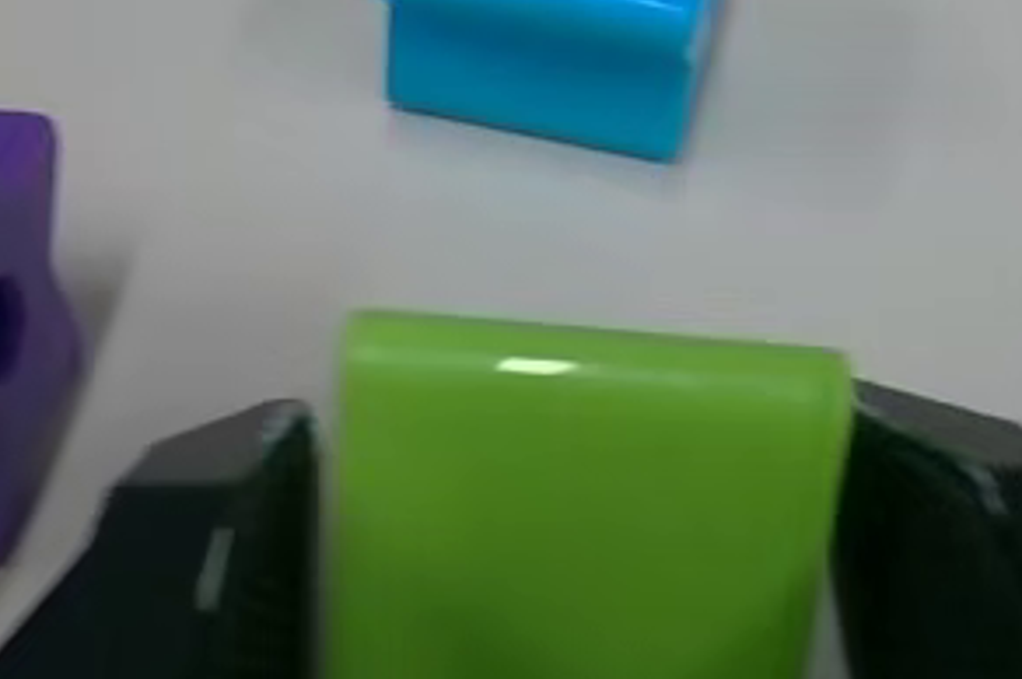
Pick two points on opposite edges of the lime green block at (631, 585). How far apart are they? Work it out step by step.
Actual size ≈ 2.9 cm
Edge pixels: (328, 556), (819, 603)
Apparent size = √((819 - 328)² + (603 - 556)²) = 493 px
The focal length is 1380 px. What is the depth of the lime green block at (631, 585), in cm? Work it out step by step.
Depth = focal length · actual size / apparent size = 1380 · 2.9 / 493 = 8.1 cm
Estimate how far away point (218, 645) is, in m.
0.068
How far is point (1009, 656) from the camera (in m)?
0.068
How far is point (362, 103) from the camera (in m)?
0.132
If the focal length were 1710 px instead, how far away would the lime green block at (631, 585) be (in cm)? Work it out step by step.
Depth = focal length · actual size / apparent size = 1710 · 2.9 / 493 = 10.1 cm
